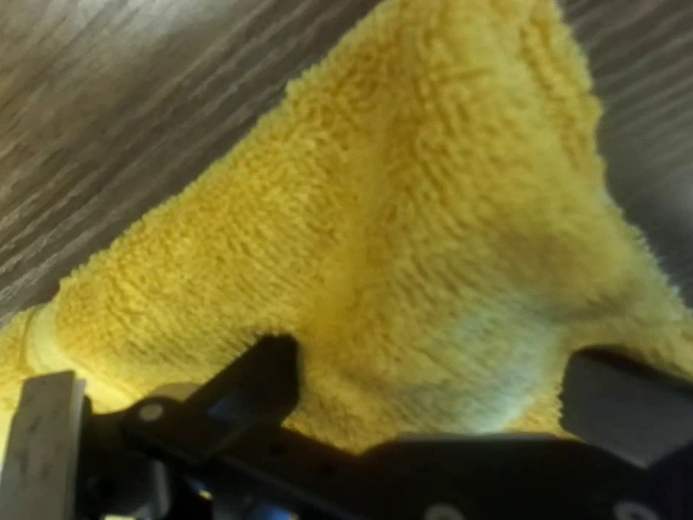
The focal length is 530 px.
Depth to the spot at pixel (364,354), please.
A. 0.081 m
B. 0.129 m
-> B
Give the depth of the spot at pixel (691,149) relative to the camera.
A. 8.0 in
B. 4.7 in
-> B
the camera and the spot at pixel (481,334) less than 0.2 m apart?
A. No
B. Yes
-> B
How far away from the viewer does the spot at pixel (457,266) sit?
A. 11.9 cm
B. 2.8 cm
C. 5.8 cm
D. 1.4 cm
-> A
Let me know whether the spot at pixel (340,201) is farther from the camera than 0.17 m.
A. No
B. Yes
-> A
